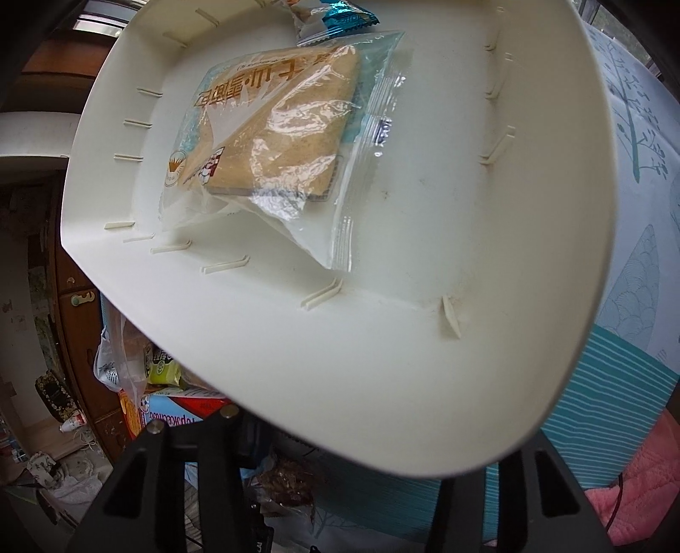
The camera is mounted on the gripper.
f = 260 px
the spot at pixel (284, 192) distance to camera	3.6 inches
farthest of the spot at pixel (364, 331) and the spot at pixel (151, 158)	the spot at pixel (151, 158)
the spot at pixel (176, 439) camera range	2.4 inches
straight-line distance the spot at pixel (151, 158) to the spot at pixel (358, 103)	8.5 inches
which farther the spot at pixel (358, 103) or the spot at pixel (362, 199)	the spot at pixel (362, 199)
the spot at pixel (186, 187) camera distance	4.2 inches
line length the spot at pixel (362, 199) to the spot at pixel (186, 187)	3.5 inches
